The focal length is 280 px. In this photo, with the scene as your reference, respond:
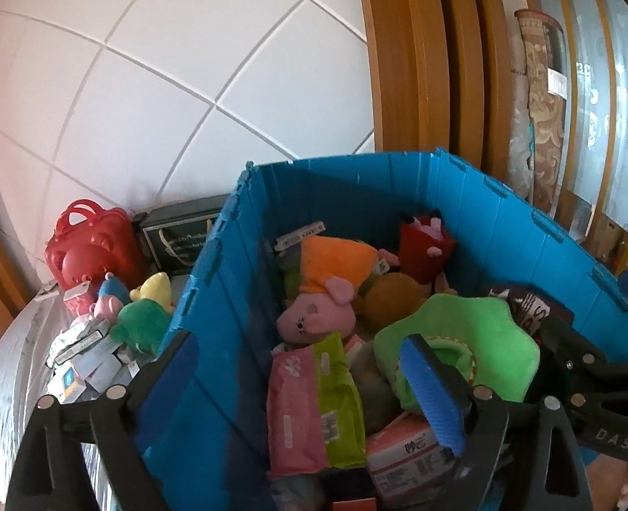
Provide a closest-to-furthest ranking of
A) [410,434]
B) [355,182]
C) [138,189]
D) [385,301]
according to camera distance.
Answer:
[410,434] < [385,301] < [355,182] < [138,189]

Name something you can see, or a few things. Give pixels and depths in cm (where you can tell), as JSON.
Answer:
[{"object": "dark box", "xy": [181, 233], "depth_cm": 65.2}, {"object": "plastic-wrapped table", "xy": [5, 382]}, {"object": "red plush", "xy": [425, 247], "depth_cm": 45.7}, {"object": "blue bin", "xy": [501, 223], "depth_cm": 33.1}, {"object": "pink pig plush", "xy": [316, 319], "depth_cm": 38.3}, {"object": "red bag", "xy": [90, 247], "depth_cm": 54.8}]

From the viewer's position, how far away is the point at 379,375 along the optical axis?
321 millimetres

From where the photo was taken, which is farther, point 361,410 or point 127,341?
point 127,341

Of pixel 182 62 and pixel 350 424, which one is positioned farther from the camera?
pixel 182 62

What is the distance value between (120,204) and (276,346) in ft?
2.295

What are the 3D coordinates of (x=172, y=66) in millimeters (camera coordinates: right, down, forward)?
(-369, -510, 544)

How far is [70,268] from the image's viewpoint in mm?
533

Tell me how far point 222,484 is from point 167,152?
30.78 inches

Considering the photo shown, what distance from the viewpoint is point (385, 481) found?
203mm

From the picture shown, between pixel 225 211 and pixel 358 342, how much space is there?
24.4cm

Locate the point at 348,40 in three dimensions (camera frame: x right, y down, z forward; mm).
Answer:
(108, -598, 602)

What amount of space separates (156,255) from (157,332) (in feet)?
0.908

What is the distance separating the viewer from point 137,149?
639 millimetres

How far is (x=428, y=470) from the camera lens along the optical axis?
198mm

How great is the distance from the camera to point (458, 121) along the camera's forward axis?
2.191ft

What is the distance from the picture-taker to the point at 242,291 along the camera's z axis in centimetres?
29.8

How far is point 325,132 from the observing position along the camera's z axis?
0.740 metres
